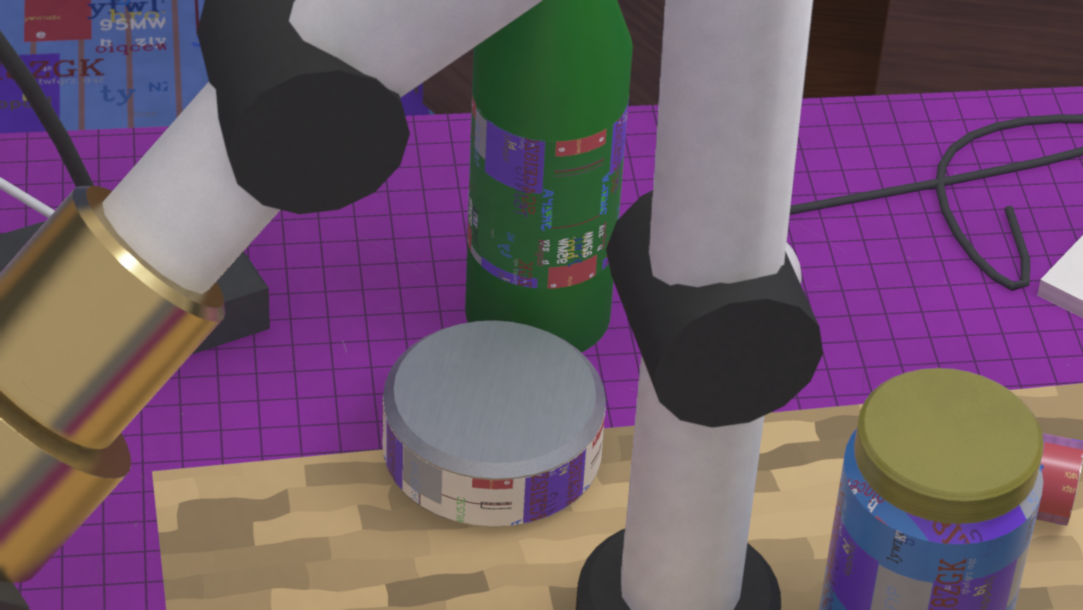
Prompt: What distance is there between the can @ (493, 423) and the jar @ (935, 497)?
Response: 20.1 centimeters

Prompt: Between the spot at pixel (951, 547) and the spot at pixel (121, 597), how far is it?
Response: 30.9 centimeters

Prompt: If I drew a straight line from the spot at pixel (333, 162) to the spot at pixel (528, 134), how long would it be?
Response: 21.3 centimeters

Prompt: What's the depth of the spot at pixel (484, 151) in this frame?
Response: 109.5 centimeters

